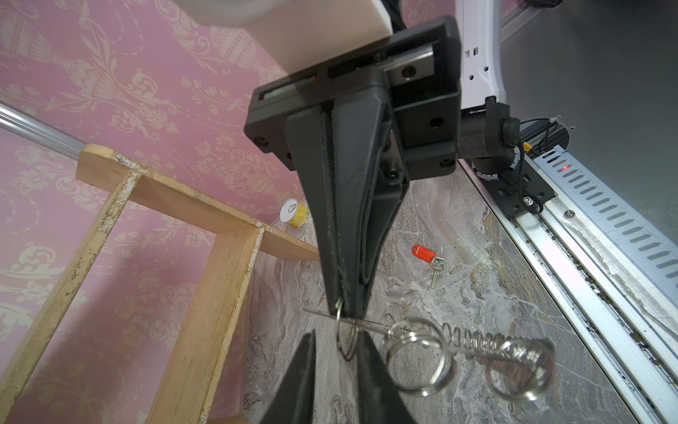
Query: Is 22 cm more than the distance from the fingertips to the rail at (x=572, y=286)?
Options: Yes | No
Result: No
